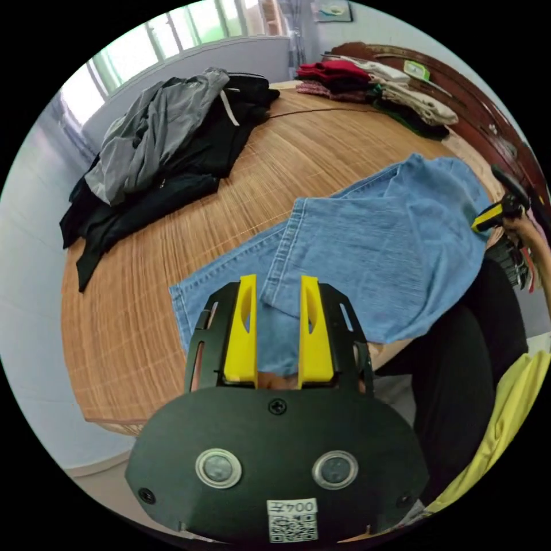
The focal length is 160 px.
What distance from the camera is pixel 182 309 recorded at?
1.015 ft

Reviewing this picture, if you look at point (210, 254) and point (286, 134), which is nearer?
point (210, 254)

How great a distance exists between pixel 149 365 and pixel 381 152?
0.983 metres

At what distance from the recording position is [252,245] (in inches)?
13.16

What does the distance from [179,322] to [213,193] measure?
359 mm

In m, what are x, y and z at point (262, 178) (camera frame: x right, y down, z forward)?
(-0.041, -0.288, 0.405)

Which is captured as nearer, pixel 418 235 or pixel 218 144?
pixel 418 235

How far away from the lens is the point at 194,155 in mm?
383

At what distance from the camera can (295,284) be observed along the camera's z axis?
29.1 centimetres

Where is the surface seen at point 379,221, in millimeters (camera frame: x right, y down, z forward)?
(228, -132, 305)

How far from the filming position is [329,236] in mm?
305

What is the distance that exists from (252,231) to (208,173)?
0.253 metres

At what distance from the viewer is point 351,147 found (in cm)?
42.6

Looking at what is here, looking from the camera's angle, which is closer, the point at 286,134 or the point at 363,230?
the point at 363,230

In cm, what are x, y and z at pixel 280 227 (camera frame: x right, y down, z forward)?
(0.7, -11.7, 34.5)

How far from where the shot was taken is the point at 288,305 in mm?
284

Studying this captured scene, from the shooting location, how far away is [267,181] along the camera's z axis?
1.313 ft

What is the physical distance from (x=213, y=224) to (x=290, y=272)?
23.4cm

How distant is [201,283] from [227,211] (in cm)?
19.3

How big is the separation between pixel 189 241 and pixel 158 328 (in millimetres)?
225

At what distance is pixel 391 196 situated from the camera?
0.317 m
